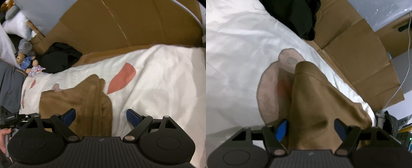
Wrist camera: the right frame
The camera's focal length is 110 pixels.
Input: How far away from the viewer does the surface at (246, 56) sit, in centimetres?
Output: Around 15.1cm.
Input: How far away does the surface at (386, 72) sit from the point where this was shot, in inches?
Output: The depth is 14.3in.
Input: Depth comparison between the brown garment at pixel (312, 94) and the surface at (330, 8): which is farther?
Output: The surface at (330, 8) is the more distant one.
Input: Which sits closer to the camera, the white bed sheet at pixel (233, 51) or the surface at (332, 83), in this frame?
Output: Closer: the white bed sheet at pixel (233, 51)
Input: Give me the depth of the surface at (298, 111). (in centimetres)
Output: Maybe 14.1cm.
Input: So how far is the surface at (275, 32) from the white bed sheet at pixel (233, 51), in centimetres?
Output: The distance is about 11.9cm.
